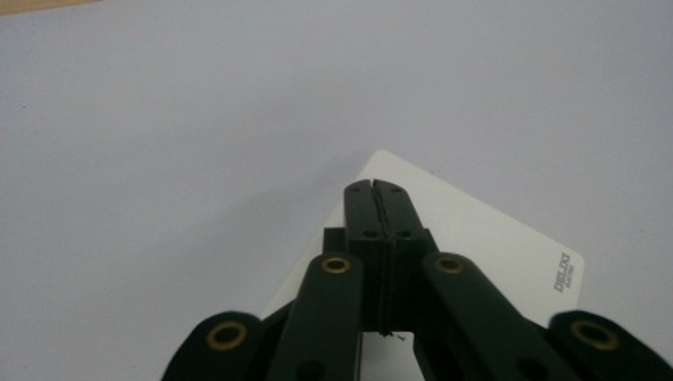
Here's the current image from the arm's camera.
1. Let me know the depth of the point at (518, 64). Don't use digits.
twenty-one centimetres
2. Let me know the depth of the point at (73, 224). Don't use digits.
thirteen centimetres
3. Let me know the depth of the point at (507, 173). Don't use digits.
seventeen centimetres
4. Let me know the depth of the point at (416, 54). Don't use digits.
twenty-one centimetres
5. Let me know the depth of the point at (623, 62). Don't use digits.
twenty-two centimetres
